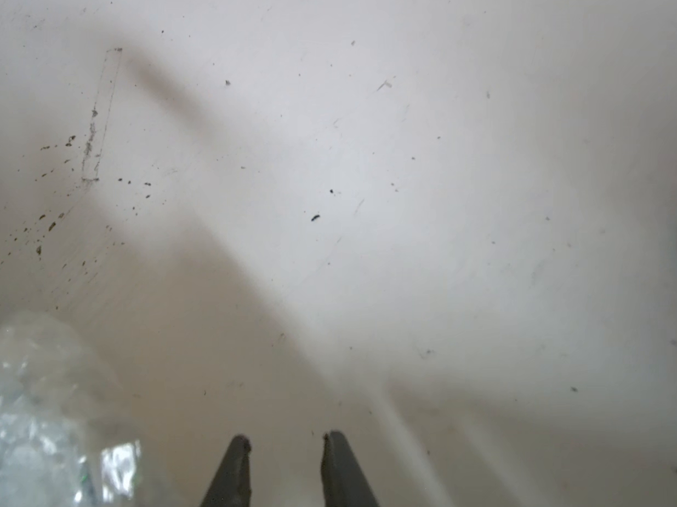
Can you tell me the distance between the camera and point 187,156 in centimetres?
16.9

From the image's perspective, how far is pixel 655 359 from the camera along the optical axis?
127 millimetres

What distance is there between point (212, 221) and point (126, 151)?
6.8cm

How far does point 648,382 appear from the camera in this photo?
12.6 centimetres

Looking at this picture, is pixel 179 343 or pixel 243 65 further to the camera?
pixel 243 65

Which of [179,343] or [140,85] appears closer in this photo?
[179,343]

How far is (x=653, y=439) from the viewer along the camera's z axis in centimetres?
12.2

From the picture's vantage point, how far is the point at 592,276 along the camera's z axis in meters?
0.135

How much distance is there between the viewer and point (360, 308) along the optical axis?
0.140 meters

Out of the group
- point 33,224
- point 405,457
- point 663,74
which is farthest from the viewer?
point 33,224

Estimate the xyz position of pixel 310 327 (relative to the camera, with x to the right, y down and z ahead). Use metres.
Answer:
(-0.012, 0.026, 0.140)

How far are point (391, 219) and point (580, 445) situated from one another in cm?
8.6

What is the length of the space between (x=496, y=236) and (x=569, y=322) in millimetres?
33

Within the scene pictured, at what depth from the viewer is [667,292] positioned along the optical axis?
132 millimetres

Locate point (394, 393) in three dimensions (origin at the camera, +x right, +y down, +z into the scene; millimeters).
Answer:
(18, 45, 132)

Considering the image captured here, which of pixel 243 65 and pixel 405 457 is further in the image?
pixel 243 65

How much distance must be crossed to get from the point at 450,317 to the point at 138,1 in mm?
241

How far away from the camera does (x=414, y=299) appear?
0.139 meters

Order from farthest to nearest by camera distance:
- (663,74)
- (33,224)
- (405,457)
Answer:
(33,224)
(663,74)
(405,457)

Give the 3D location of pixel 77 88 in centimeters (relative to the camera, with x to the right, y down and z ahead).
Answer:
(-15.5, -9.2, 19.5)

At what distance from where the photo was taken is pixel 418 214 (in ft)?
0.482

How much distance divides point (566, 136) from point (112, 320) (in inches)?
7.64
